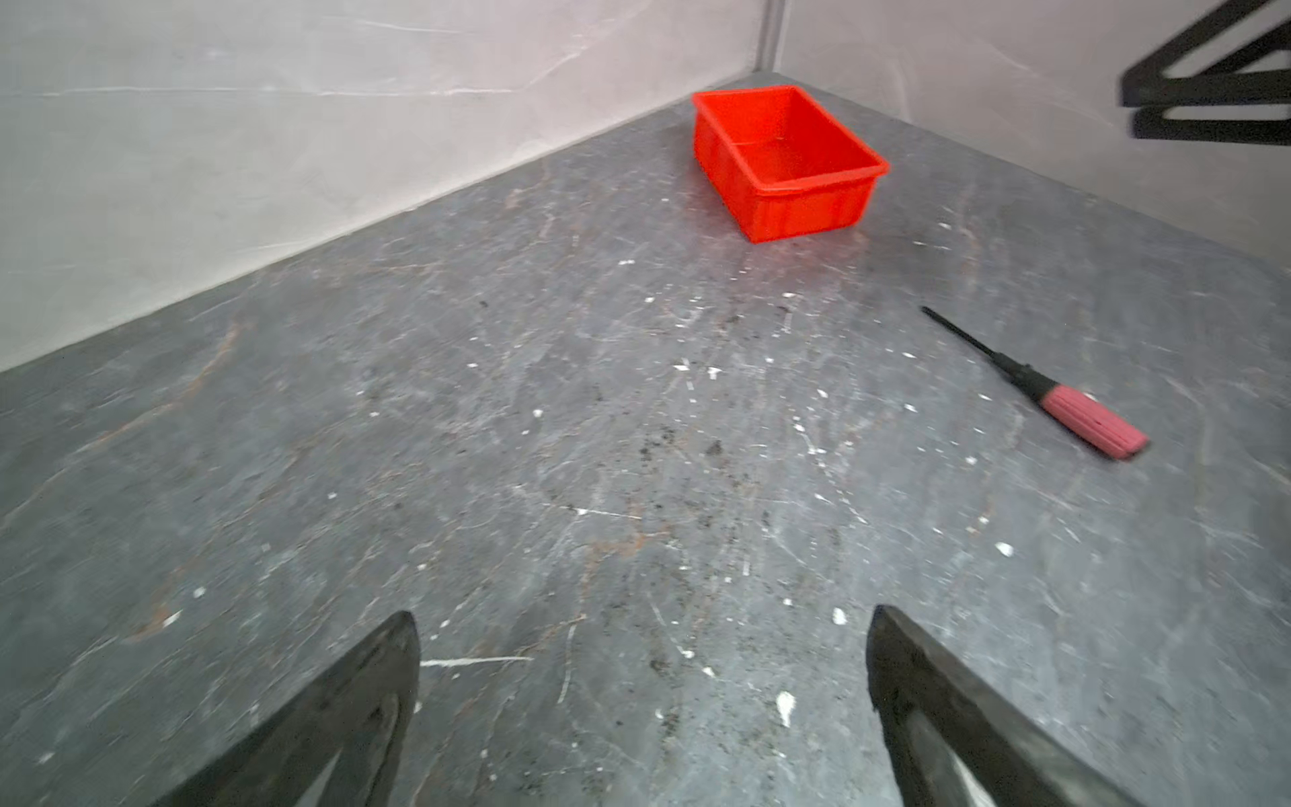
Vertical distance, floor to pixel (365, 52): 12.9 centimeters
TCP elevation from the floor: 15.5 centimeters
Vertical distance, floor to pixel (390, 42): 13.2 centimeters
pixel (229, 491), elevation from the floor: 0.0 centimeters
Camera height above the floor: 25.9 centimeters
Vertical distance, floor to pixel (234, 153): 8.7 centimeters
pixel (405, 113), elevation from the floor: 7.8 centimeters
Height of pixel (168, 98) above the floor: 13.0 centimeters
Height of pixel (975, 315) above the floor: 0.0 centimeters
